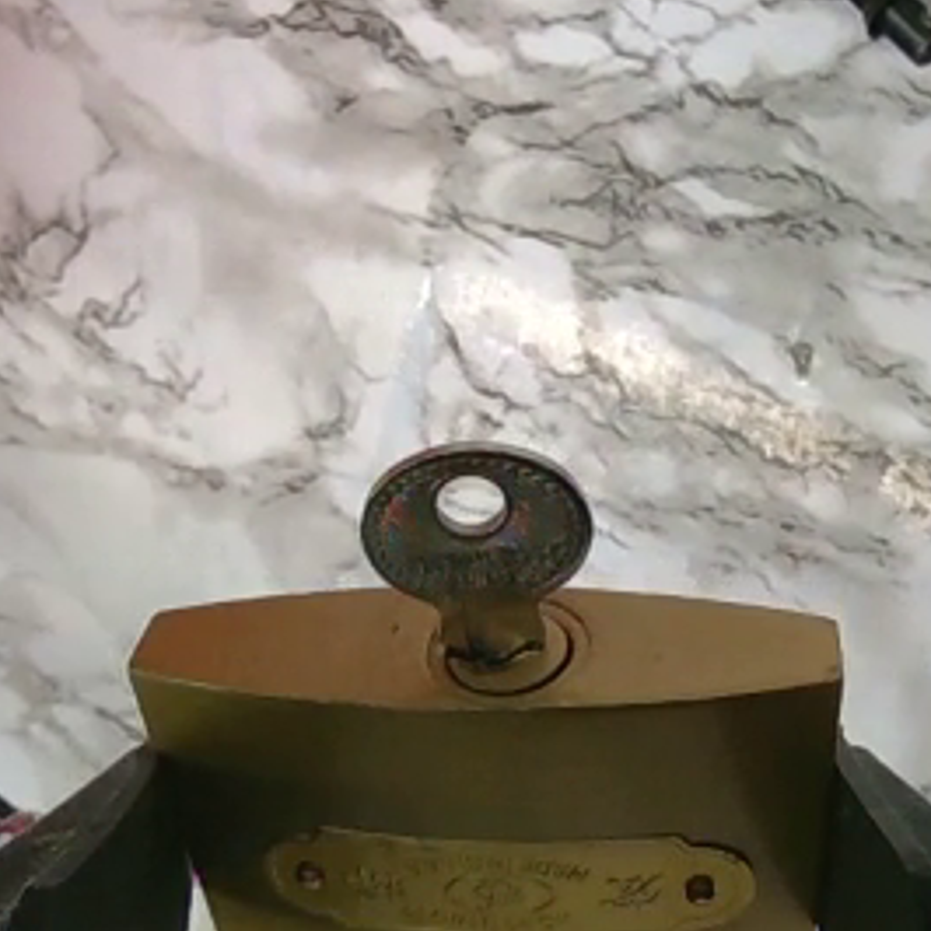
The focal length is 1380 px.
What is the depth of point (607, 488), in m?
0.329
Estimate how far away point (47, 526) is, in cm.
44.6
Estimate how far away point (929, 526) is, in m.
0.290
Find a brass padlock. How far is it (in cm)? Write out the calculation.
Location: (505, 799)
Edge pixels: (152, 738), (834, 738)
Size in the image = 834 − 152 = 682 px
Physical size ≈ 6.5 cm
Depth = focal length × physical size ÷ size in the image = 1380 × 6.5 ÷ 682 = 13.2 cm
